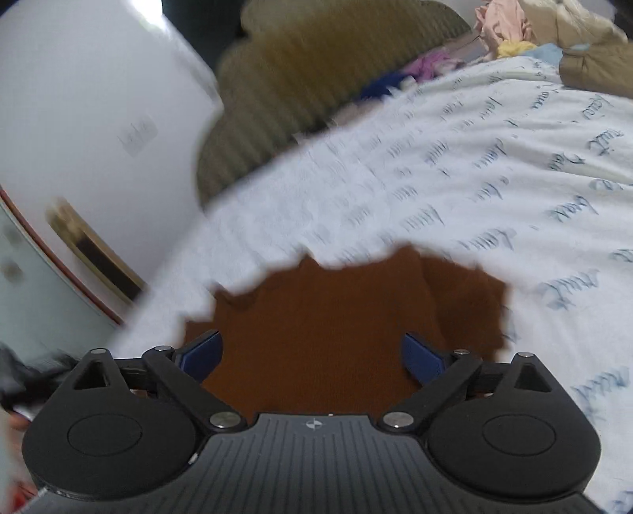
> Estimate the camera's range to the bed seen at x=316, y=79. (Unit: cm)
The range from the camera to the bed seen at x=316, y=79 is 117.2 centimeters.
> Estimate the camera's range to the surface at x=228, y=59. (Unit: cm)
The range from the camera to the surface at x=228, y=59 is 102.3 centimeters.
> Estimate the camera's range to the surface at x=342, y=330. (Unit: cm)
The range from the camera to the surface at x=342, y=330 is 21.1 centimeters.
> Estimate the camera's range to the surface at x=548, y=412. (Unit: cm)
The range from the camera to the surface at x=548, y=412 is 4.6 centimeters.
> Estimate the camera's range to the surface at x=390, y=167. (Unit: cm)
The range from the camera to the surface at x=390, y=167 is 36.1 centimeters.
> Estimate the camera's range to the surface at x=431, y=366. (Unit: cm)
The range from the camera to the surface at x=431, y=366 is 9.9 centimeters.
